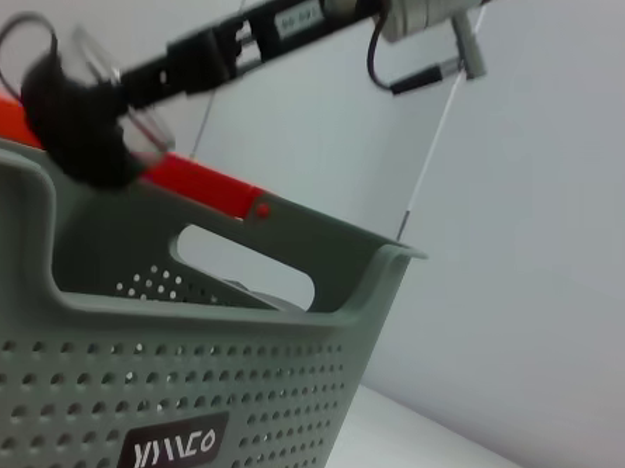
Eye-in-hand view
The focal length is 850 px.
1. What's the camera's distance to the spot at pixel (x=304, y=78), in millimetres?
737 mm.
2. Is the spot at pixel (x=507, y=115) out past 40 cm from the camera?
yes
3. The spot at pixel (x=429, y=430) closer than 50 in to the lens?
yes
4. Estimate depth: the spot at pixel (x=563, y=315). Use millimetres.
Depth: 904 mm.
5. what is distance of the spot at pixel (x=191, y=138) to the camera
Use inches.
Its depth is about 25.4 in.
